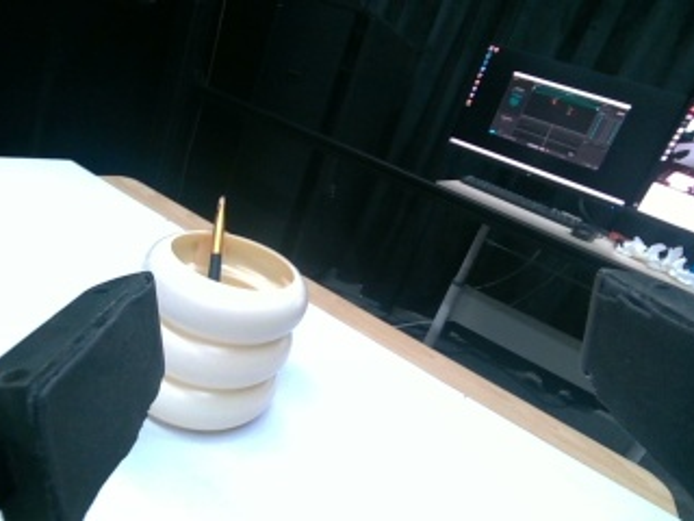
The camera is separated from pixel x=343, y=476 by 29.8 centimeters.
In this photo, of pixel x=157, y=233 and pixel x=44, y=450, the one closer to the camera is pixel x=44, y=450.
Measured from the camera, pixel x=417, y=426 is 37.7 centimeters away.
Pixel x=90, y=489 is at a depth of 6.5 centimeters.
Pixel x=44, y=450 and pixel x=417, y=426 are 35.2 centimeters apart.
The photo places pixel x=423, y=233 at a depth of 218.8 centimeters.
The camera sees pixel x=183, y=409 at a depth of 27.1 centimeters.
